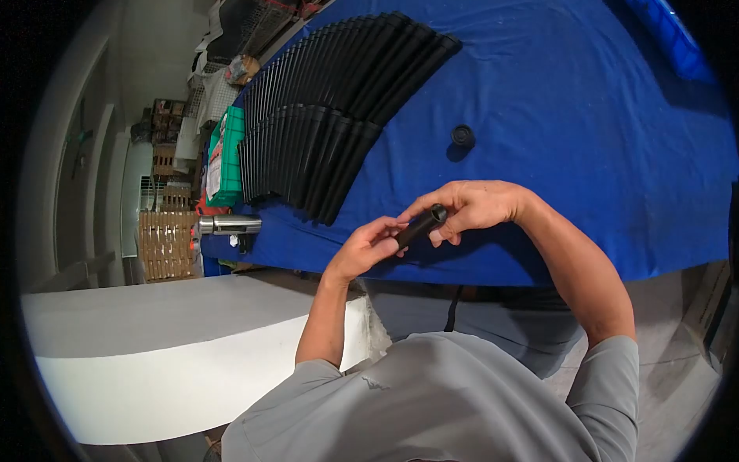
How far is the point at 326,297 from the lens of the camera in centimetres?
39.1

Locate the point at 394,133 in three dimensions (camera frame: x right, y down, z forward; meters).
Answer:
(0.048, -0.192, 0.442)

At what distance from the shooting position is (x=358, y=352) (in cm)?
129.3

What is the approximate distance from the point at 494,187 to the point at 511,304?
27.6 centimetres

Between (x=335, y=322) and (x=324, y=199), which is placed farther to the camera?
(x=324, y=199)

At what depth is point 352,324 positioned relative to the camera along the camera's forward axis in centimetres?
130.4

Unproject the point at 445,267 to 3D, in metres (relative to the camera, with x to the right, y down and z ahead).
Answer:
(0.129, 0.063, 0.391)

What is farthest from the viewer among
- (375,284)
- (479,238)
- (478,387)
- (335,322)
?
(375,284)

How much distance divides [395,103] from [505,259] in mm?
353

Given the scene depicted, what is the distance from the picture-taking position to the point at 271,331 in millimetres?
829

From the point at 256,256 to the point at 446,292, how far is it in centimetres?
71.3

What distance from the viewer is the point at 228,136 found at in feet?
2.638

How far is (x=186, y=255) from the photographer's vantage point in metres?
3.259

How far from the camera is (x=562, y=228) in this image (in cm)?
21.5

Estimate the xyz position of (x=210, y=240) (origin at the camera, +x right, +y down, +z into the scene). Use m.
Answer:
(-1.088, 0.055, 1.375)

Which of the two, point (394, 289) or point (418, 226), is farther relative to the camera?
point (394, 289)

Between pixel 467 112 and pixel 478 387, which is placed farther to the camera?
pixel 467 112

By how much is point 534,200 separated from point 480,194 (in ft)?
0.231

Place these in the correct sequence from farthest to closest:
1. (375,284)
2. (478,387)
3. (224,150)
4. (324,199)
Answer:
(224,150)
(375,284)
(324,199)
(478,387)

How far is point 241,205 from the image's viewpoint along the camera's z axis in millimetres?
1014

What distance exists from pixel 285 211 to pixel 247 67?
301.2cm

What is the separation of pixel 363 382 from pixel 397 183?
342 mm

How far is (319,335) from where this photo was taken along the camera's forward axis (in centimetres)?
39.2
